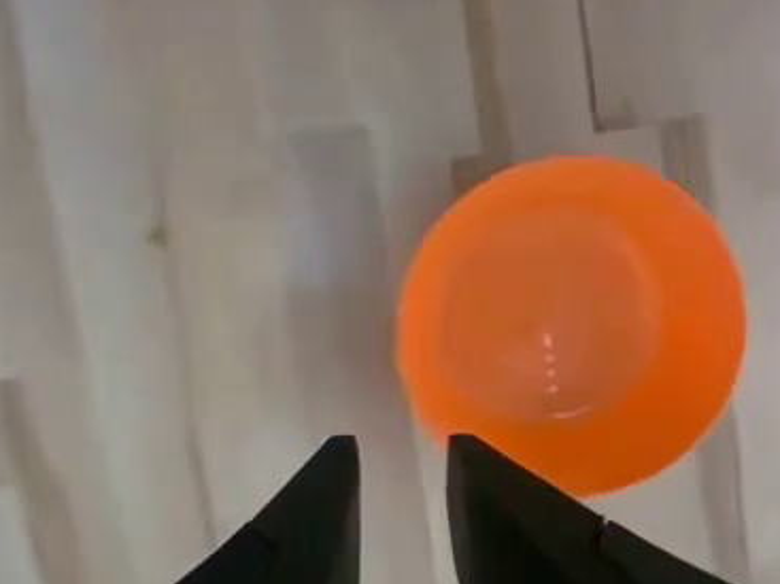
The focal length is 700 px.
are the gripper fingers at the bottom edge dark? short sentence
Yes, the gripper fingers are black.
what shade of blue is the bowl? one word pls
Orange
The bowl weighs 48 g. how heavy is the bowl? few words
48 g
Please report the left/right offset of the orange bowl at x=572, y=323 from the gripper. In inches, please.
right 3.0
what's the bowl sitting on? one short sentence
The bowl is on a wood-plank surface.
